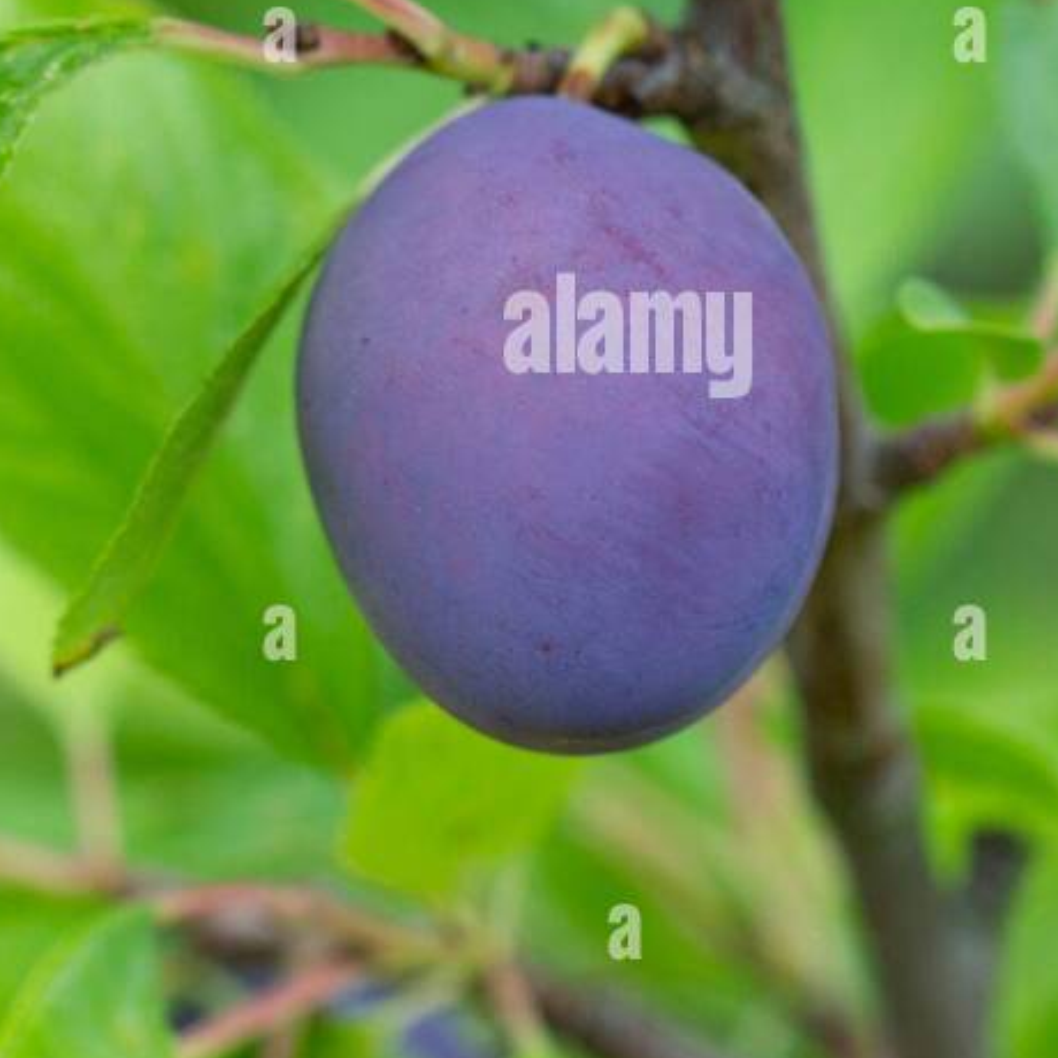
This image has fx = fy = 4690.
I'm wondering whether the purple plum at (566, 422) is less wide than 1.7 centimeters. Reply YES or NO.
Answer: NO
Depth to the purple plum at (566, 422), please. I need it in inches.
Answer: Somewhere near 11.4 inches.
